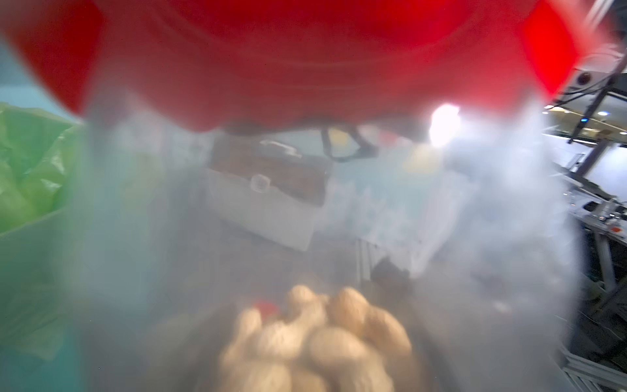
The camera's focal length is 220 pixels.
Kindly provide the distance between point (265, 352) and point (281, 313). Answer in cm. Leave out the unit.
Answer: 4.4
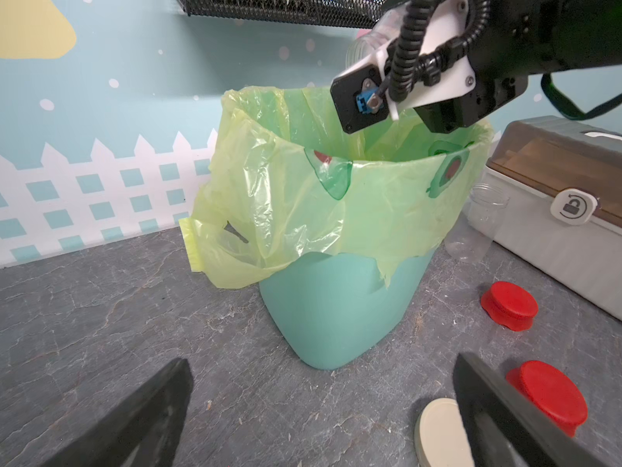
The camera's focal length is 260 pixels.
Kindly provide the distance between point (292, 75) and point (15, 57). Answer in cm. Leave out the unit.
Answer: 40.0
